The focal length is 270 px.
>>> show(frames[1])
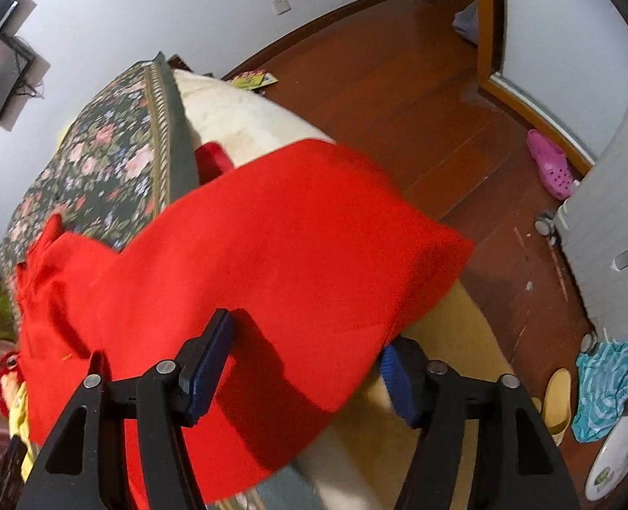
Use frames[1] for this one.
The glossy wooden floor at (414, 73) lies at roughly 800 mm from the camera.
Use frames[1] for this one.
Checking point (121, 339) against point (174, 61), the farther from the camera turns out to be point (174, 61).
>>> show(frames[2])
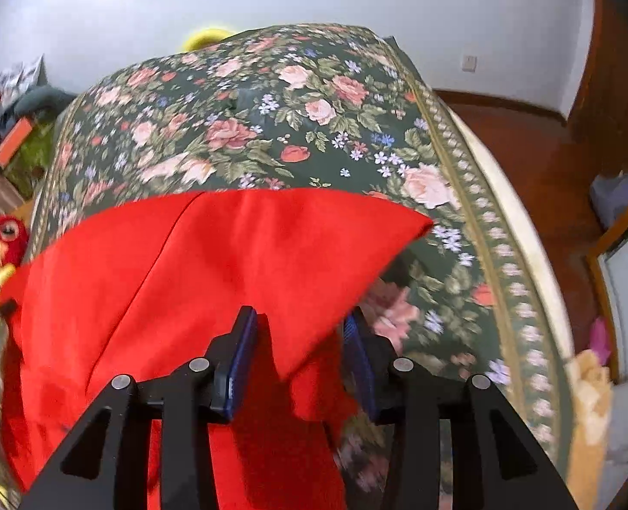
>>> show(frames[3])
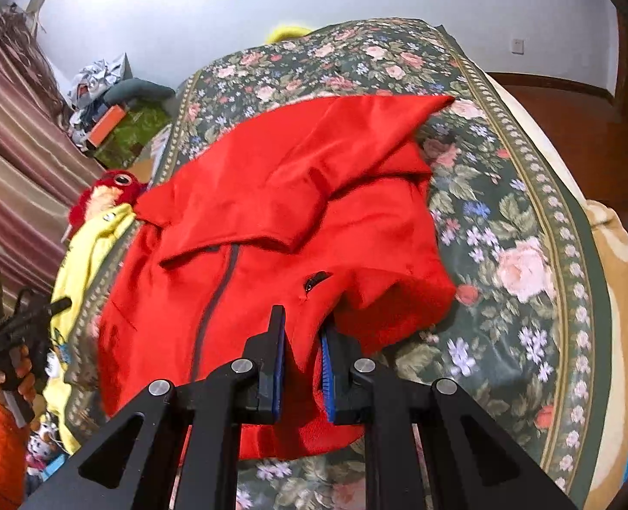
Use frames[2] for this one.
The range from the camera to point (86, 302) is 124 mm.
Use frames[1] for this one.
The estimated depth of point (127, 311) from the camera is 138 mm.
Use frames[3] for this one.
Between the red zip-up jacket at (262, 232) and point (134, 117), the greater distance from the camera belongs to point (134, 117).
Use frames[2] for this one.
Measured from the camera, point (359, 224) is 133 mm away.
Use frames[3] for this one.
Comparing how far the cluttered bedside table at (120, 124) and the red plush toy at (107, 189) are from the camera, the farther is the cluttered bedside table.
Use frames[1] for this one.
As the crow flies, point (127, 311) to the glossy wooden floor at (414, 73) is 1119 mm.
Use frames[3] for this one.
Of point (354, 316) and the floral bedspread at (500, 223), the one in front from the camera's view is point (354, 316).
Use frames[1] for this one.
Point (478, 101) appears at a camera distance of 668 mm.
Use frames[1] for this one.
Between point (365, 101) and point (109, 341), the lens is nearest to point (109, 341).
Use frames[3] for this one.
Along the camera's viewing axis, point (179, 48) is 1076 mm out.
